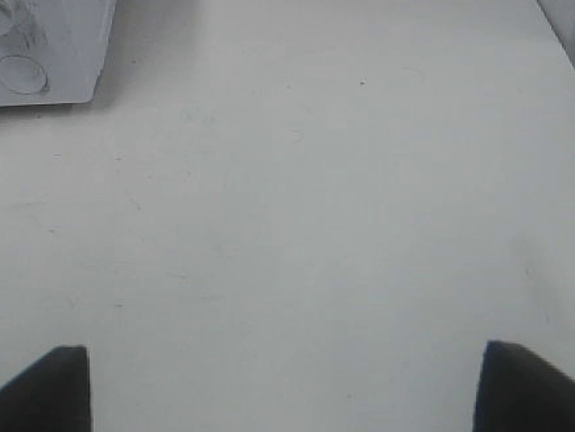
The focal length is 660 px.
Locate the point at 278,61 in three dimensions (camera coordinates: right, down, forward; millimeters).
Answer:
(-8, -135, 576)

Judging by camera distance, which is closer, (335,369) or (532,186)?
(335,369)

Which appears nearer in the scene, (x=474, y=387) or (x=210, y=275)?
(x=474, y=387)

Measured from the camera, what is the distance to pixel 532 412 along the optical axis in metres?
0.098

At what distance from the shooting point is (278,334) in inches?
15.67

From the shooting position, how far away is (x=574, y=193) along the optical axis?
47.3 centimetres

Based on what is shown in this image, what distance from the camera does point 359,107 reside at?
536 millimetres

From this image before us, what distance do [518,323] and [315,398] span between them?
0.134 m

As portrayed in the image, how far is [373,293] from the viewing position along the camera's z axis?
41.7 centimetres

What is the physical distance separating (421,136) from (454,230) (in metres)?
0.095

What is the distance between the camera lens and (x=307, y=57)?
0.579 m

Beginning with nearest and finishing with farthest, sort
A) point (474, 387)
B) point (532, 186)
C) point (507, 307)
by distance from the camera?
point (474, 387)
point (507, 307)
point (532, 186)

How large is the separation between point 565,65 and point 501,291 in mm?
253

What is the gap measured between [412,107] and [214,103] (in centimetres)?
16.1

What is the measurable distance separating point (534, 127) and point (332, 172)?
16.7 centimetres

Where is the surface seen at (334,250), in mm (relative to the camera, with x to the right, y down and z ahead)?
(31, 23, 440)

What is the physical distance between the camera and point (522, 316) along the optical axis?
40.6 centimetres

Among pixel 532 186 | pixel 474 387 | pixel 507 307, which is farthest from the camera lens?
pixel 532 186

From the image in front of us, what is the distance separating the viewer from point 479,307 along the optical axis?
0.410 meters

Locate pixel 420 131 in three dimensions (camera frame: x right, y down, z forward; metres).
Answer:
(0.104, -0.066, 0.517)

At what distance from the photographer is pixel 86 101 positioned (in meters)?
0.515

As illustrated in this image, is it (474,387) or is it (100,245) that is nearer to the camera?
(474,387)

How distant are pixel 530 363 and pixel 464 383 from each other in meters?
0.287
